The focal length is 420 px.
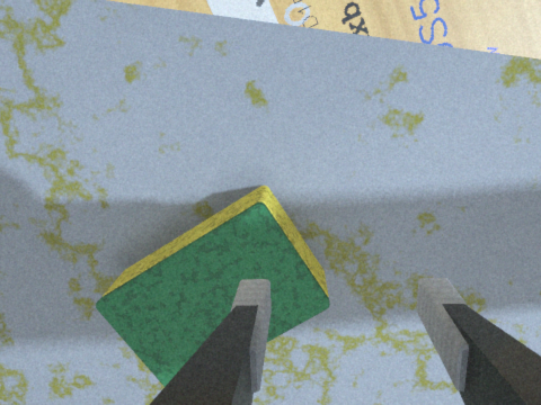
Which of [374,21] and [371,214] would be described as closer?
[374,21]

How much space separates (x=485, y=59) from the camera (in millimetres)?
201

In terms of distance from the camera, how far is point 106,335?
0.255 m

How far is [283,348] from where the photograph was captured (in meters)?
0.253

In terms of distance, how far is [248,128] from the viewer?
21.7 centimetres

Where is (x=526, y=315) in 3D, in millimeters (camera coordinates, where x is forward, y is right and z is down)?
(239, 151, 67)

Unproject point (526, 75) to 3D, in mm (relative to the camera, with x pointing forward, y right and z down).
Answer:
(202, 128, -63)

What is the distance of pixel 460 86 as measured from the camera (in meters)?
0.205

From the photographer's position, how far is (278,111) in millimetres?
213

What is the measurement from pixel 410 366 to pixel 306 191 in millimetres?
128

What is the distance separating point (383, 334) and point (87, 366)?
0.178 m

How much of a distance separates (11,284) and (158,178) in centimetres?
10.6

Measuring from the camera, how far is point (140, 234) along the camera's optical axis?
0.236 metres

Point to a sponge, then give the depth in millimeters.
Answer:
(207, 279), 200 millimeters

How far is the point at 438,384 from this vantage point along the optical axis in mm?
255

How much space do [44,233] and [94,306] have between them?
0.049 m
